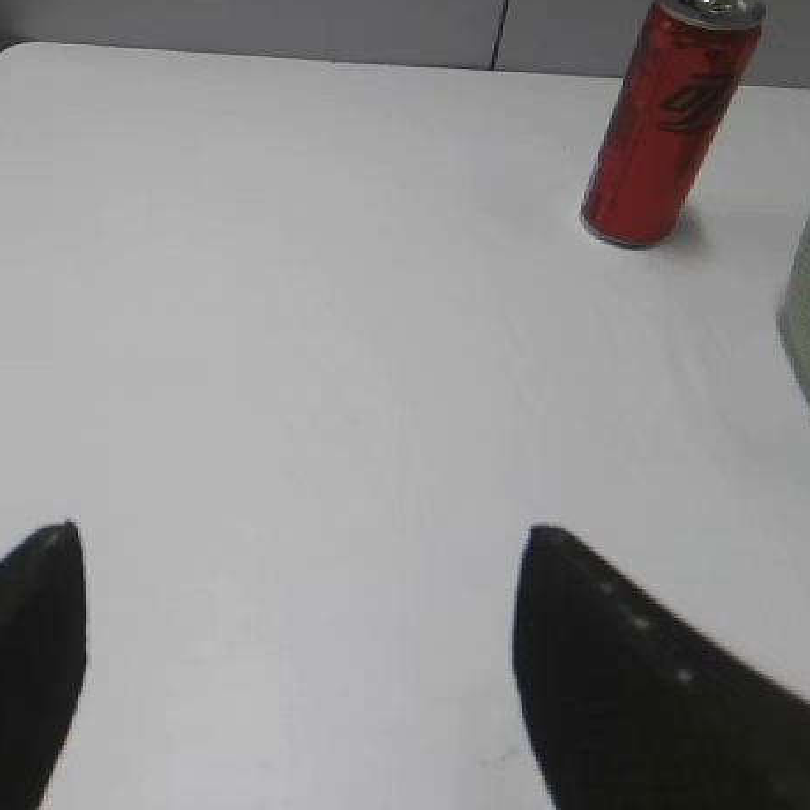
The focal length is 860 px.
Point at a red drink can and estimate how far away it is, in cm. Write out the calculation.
Position in the image: (699, 32)
Edges: (620, 93), (715, 131)
Apparent size = √((715 − 620)² + (131 − 93)²) = 102 px
True size ≈ 5.4 cm
Distance from the camera = focal length × true size ÷ apparent size = 860 × 5.4 ÷ 102 = 45.5 cm
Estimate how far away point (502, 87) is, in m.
0.659
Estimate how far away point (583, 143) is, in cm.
61.0
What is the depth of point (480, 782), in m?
0.328
